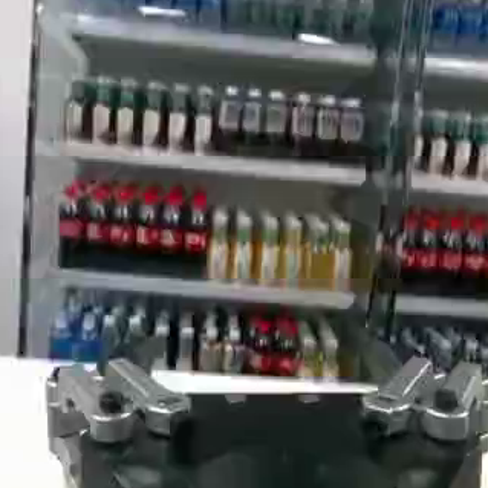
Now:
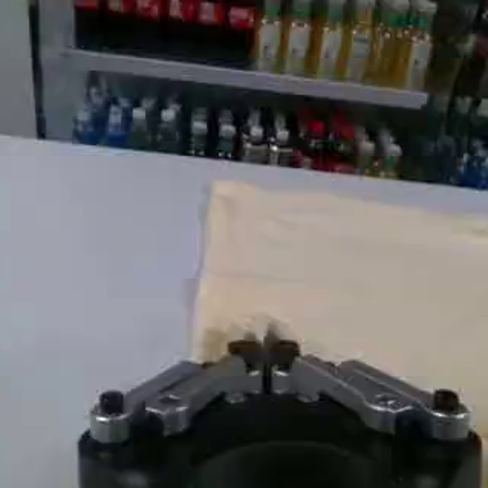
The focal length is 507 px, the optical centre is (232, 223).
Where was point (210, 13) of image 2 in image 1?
[170, 238]
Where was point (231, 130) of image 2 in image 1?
[190, 332]
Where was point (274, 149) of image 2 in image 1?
[228, 347]
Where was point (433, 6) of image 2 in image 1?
[348, 227]
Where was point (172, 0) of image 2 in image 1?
[139, 230]
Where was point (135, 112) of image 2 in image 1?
[106, 319]
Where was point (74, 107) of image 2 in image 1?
[53, 316]
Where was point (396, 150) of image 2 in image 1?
[334, 344]
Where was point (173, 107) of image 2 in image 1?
[140, 314]
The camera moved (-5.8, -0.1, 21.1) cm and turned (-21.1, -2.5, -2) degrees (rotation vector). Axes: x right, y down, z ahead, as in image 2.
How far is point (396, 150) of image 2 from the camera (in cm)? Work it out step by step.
In image 1: (334, 344)
Lens distortion: small
With the camera's turn undone = (334, 344) rotated by (21.1, 2.5, 2) degrees = (354, 159)
Disparity in x = 354 - 396 = -42 px
Pixels from centre = 354 - 232 = 122 px
Depth = (focal length * move right - pixels from centre * move ahead) / disparity = (507 * (-5.8) - 122 * 21.1) / (-42) = (-2940.6 - 2574.2) / (-42) = -5514.8 / (-42) = 131.3 cm
